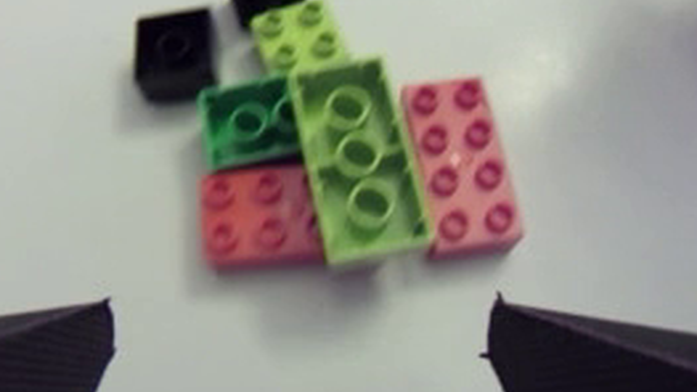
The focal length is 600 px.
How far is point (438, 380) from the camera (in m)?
0.191
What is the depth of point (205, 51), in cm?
22.5
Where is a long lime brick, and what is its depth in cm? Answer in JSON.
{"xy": [359, 162], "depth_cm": 18.8}
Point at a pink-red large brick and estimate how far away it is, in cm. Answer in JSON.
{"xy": [462, 165], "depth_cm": 20.0}
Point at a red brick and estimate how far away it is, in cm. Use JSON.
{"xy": [261, 218], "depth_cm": 20.0}
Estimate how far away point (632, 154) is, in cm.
21.6
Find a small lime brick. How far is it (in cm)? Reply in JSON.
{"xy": [300, 33], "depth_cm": 22.8}
